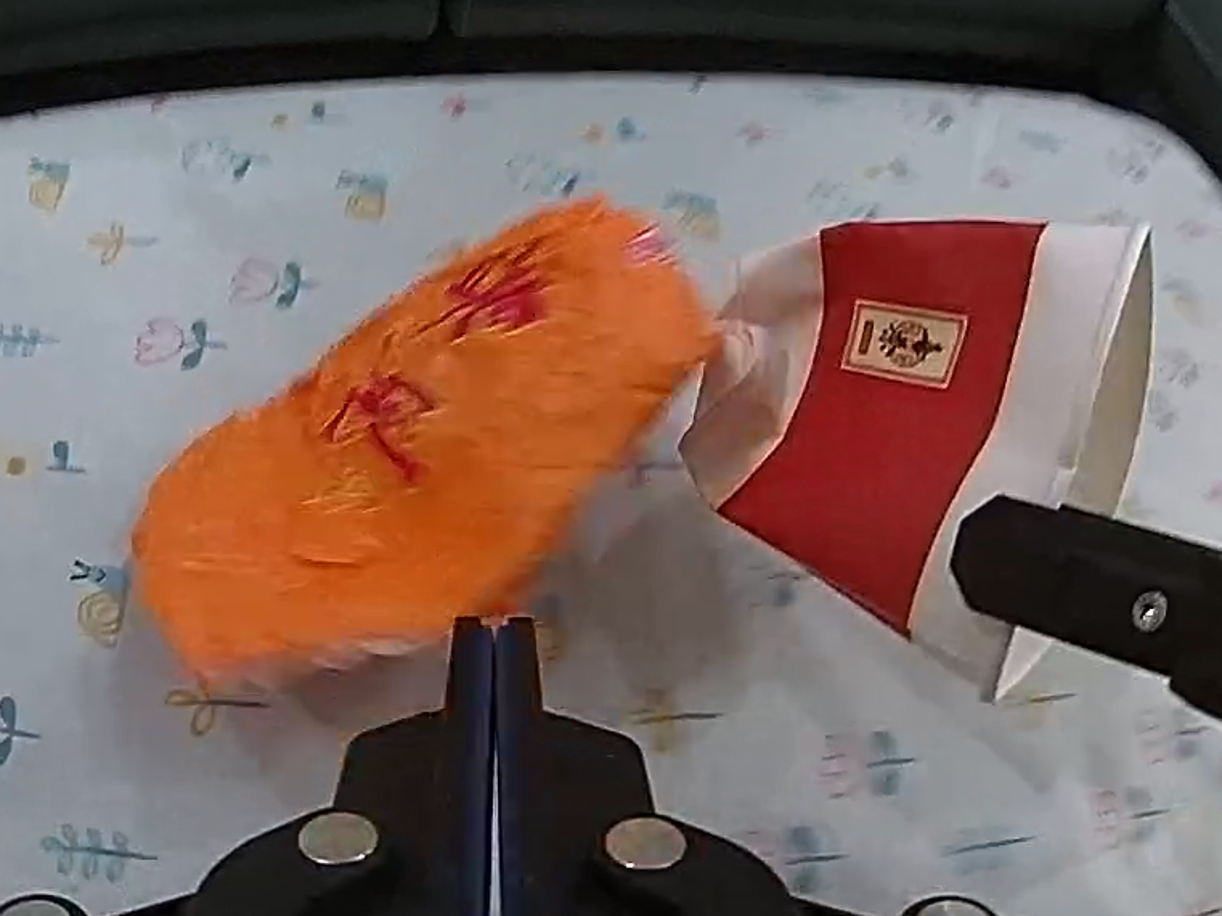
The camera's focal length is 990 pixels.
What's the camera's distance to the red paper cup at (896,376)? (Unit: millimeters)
roughly 173 mm
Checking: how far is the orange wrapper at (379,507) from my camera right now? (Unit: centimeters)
roughly 19.1 cm
